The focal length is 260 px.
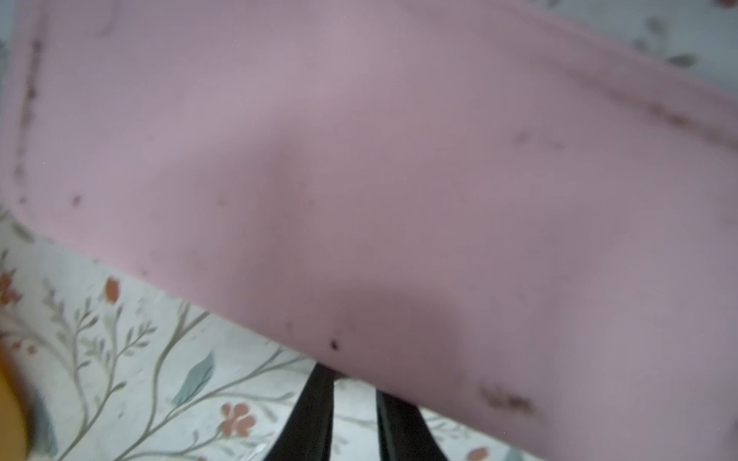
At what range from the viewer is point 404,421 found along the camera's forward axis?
0.212 feet

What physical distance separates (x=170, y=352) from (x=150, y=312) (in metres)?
0.017

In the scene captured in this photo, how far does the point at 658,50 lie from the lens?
7.9 centimetres

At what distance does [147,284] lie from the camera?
9.9 cm

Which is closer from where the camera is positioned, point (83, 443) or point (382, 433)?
point (382, 433)

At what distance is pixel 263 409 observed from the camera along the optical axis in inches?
4.10

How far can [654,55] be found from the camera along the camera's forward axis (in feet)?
0.259

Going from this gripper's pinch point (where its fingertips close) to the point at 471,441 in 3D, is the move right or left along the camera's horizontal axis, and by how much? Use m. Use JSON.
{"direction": "right", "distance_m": 0.043}

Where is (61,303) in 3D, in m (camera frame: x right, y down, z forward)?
(-0.119, 0.029, 0.103)

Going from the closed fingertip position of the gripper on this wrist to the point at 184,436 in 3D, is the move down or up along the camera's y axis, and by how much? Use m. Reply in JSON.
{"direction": "down", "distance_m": 0.032}

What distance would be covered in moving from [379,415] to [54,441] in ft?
0.472

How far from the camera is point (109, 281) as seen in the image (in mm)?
101

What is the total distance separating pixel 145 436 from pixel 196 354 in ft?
0.149

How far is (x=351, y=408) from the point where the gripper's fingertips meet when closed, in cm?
1.8

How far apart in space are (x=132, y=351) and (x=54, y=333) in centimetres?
3.4

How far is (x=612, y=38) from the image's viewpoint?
7.9 centimetres

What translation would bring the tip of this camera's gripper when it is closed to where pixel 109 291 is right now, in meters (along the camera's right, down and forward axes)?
(-0.098, -0.026, 0.006)

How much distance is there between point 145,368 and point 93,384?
25 millimetres

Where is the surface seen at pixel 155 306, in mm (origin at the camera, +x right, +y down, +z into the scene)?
(-79, 30, 101)

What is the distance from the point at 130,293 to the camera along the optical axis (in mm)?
101

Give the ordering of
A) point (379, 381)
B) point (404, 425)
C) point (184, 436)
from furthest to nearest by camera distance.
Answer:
point (184, 436) → point (379, 381) → point (404, 425)

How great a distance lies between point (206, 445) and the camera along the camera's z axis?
10.8 centimetres

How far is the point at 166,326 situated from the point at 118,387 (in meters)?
0.035

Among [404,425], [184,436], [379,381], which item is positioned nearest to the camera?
[404,425]

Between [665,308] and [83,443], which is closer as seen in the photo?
[665,308]

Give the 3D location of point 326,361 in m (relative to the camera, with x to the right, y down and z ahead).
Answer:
(-0.011, 0.044, 0.090)
